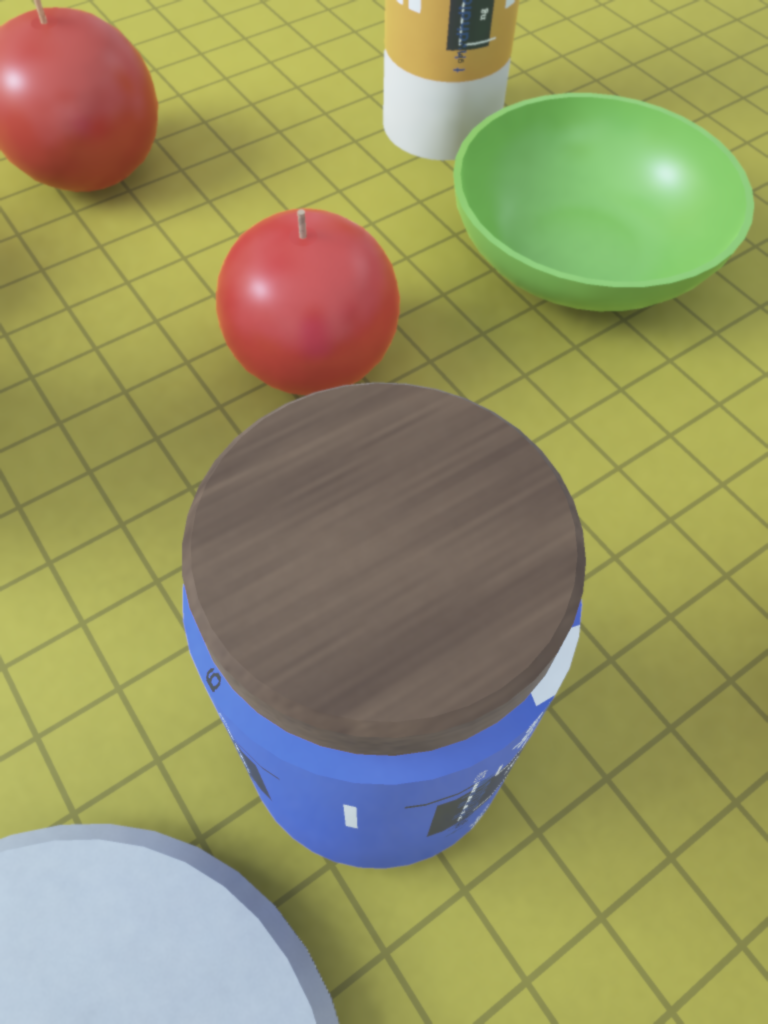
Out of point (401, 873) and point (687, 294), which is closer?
point (401, 873)

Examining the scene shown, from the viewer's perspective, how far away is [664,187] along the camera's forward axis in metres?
0.38

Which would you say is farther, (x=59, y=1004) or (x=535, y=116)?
(x=535, y=116)

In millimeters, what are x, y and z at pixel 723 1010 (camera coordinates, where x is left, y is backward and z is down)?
(-92, -222, 134)

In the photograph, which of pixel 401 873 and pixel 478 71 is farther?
pixel 478 71

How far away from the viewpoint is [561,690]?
0.877ft

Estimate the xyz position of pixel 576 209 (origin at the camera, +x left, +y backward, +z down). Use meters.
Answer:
(-0.090, -0.384, -0.141)

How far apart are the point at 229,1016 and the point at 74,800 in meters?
0.08

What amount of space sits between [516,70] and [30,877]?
0.44m

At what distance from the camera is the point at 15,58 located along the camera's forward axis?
33.3 centimetres

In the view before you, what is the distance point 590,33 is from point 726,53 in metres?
0.08

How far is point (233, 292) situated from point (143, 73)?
145 mm

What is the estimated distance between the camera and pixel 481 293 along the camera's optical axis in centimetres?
36.0

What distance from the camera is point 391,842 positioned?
19.8cm

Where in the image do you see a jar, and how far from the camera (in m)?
[381, 612], 0.142 m

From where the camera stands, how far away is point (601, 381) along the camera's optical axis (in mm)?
335

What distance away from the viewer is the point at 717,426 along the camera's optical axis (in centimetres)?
32.4

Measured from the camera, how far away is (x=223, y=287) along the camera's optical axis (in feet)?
0.96
